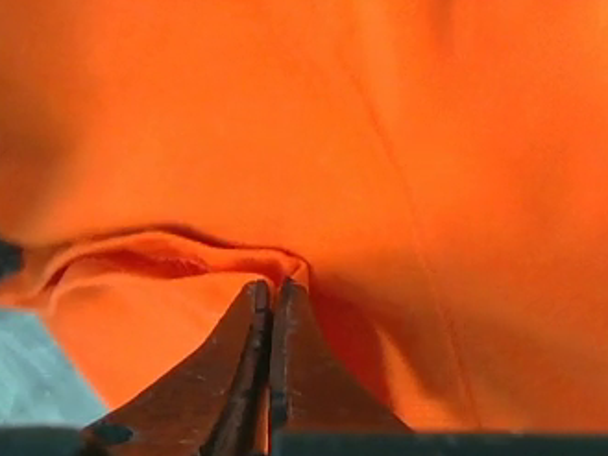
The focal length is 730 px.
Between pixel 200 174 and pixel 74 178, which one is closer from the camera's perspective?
pixel 200 174

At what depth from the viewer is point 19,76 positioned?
18.5cm

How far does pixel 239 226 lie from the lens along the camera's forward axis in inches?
6.62

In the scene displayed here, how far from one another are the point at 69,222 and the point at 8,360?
0.141 m

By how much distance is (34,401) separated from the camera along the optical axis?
0.312 metres

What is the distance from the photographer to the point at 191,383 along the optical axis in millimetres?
93

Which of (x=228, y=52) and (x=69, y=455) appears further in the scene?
(x=228, y=52)

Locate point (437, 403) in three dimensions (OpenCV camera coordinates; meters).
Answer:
(0.029, 0.039, 0.162)

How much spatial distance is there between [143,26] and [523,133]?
0.088m

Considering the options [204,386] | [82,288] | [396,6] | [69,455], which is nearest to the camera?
[69,455]

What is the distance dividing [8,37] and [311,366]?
13.0 centimetres

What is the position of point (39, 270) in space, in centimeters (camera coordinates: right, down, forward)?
(-7.9, 1.3, 21.5)

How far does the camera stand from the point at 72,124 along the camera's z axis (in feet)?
0.607

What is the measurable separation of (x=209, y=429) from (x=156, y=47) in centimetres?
10.8

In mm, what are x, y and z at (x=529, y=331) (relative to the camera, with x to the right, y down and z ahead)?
(42, 19, 138)

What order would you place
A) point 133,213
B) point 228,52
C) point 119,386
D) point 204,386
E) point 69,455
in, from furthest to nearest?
1. point 119,386
2. point 133,213
3. point 228,52
4. point 204,386
5. point 69,455

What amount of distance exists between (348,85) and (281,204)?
3.4 cm

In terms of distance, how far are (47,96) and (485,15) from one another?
116 millimetres

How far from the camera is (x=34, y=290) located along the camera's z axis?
22.4cm

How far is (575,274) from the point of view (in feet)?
0.420

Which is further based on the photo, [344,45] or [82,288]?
[82,288]

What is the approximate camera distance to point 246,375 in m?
0.097

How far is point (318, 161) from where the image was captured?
0.151 metres
